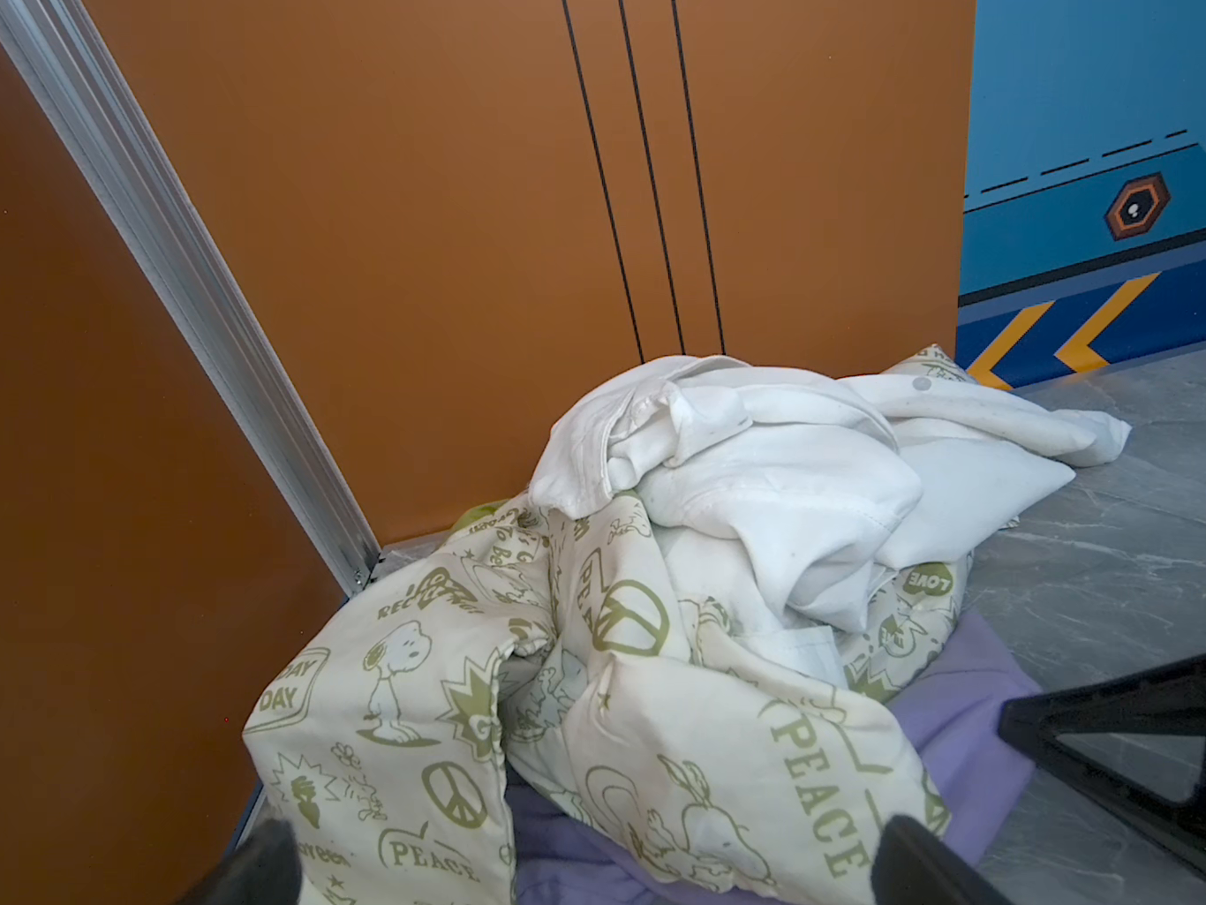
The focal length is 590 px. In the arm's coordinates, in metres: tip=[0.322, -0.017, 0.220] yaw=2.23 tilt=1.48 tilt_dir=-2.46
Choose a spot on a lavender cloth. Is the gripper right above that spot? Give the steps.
Lavender cloth: pixel (585, 888)
Where the gripper would land: below the picture
Error right in the picture ≈ -0.052 m
Error up in the picture ≈ 0.093 m
Picture right, in the arm's axes = (cos(yaw), sin(yaw)) = (cos(2.23), sin(2.23)) = (-0.612, 0.790)
Picture up, in the arm's axes = (-sin(yaw), cos(yaw)) = (-0.790, -0.612)
Move = error right × picture right + error up × picture up = -0.052 × (-0.612, 0.790) + 0.093 × (-0.790, -0.612) = (-0.042, -0.098) m
New position = tip + move = (0.322, -0.017) + (-0.042, -0.098) = (0.280, -0.115) m
Length of the move = √((-0.042)² + (-0.098)²) = 0.107 m
Lined up (within 0.02 m)? 0.107 ≥ 0.02, so no
